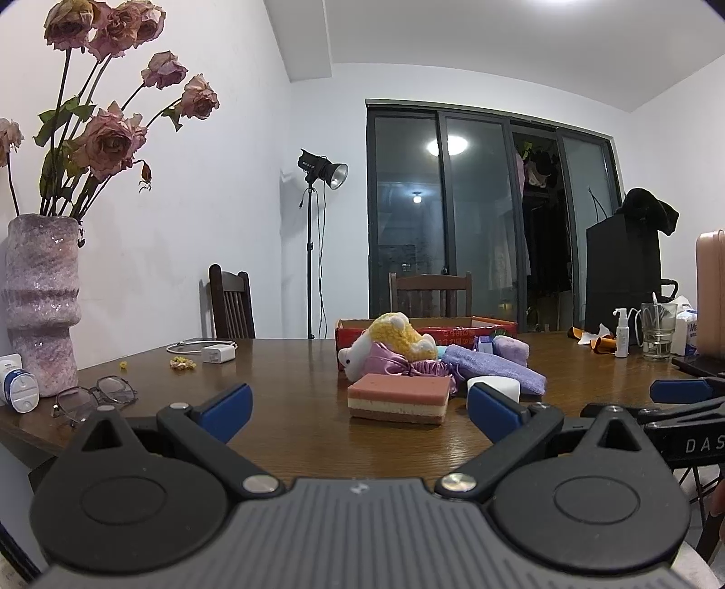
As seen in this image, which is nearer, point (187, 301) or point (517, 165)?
point (187, 301)

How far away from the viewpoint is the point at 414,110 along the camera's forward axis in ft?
7.67

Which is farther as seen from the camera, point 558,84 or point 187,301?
point 558,84

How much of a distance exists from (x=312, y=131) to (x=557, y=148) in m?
2.06

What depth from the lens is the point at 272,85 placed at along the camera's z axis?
1.75 meters

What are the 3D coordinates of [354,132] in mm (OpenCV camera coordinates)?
(-53, -1251, 2258)

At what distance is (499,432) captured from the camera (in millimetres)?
106

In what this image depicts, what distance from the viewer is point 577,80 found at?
81.39 inches

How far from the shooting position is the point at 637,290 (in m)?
0.61

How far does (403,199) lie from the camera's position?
240.0 cm

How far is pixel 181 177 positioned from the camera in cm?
85.7

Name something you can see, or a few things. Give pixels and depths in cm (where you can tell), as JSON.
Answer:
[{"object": "red cardboard box", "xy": [453, 335], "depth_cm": 56.2}, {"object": "yellow plush toy", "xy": [397, 335], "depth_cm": 44.7}, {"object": "white round foam puck", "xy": [495, 383]}, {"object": "white charger", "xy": [218, 351], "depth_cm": 59.3}]

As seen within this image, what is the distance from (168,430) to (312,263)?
2197 millimetres

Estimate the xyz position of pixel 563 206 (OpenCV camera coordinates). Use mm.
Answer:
(1704, -817, 2412)

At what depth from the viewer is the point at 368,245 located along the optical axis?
2296 mm

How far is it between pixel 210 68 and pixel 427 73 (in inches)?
78.32

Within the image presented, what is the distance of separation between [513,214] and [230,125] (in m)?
2.08

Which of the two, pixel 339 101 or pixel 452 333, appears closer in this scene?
pixel 452 333
